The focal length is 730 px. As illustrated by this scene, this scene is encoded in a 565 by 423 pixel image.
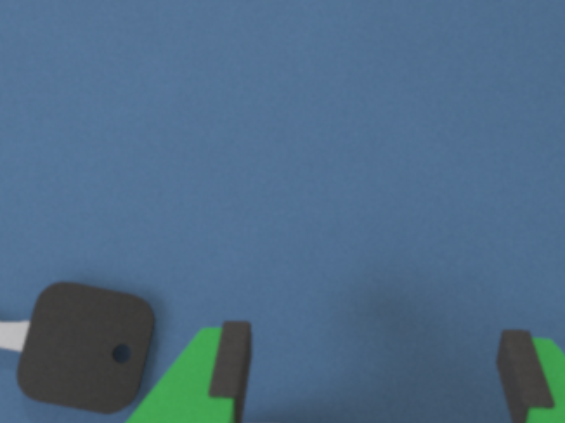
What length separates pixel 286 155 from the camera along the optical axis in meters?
0.172

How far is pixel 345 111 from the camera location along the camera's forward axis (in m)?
0.174

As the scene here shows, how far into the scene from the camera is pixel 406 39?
17.9cm

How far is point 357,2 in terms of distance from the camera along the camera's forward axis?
179 mm

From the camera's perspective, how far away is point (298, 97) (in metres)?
0.174

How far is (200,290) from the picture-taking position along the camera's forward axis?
0.165 meters

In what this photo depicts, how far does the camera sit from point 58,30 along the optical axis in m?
0.173

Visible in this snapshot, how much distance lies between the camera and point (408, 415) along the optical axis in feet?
0.537
